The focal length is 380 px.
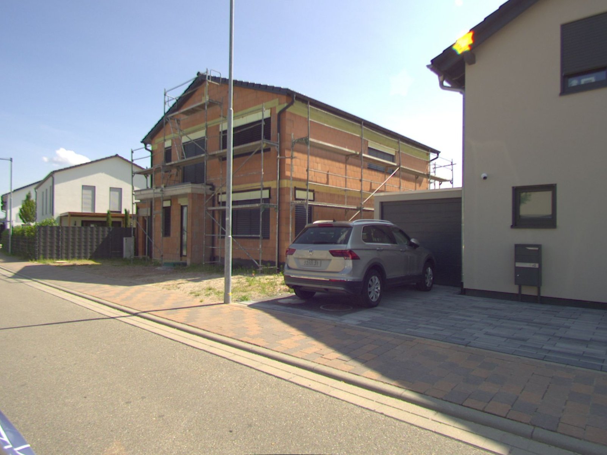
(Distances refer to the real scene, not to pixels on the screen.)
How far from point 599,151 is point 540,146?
3.14ft

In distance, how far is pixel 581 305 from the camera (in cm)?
749

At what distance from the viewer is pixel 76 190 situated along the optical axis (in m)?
28.8

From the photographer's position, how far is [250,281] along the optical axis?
1024 cm

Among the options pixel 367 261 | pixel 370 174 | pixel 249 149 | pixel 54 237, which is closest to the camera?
pixel 367 261

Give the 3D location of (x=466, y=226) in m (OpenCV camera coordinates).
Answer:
(3.78, -0.03, 8.95)

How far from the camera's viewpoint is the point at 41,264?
1859cm

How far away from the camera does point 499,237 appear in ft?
27.4

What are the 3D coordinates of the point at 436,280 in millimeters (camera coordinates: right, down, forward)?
(3270, 1264, 9480)

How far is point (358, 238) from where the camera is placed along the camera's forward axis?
689cm

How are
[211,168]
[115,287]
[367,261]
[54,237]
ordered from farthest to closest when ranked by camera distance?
1. [54,237]
2. [211,168]
3. [115,287]
4. [367,261]

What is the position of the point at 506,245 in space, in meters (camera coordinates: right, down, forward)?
(4.34, 0.39, 8.27)

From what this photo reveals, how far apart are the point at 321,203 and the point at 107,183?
23.3 m

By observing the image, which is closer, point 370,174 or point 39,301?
point 39,301

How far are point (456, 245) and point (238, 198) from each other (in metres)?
7.80

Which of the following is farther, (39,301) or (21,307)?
(39,301)

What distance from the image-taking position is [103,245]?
2140cm

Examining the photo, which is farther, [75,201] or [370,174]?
[75,201]

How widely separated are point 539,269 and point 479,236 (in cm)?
137

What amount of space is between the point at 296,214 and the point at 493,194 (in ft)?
21.1

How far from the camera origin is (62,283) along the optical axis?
35.8 ft

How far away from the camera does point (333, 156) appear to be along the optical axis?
14657 mm

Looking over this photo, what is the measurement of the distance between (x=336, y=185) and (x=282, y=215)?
3.15m
